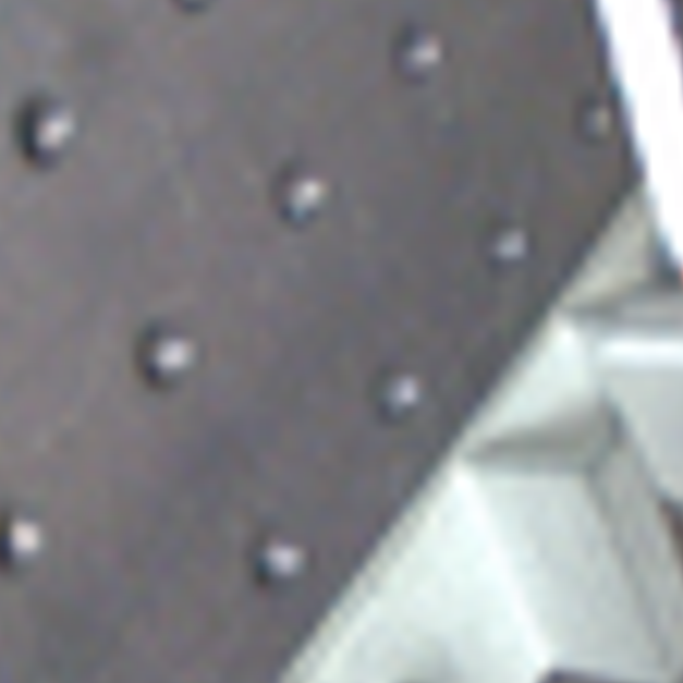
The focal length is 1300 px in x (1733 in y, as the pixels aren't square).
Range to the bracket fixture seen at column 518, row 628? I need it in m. 0.176
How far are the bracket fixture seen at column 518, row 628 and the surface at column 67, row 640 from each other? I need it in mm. 65
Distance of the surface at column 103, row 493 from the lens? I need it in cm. 14.4
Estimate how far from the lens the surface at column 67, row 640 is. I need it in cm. 14.1
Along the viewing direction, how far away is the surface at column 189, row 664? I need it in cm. 15.0
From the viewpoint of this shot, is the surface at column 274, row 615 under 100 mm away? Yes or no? No
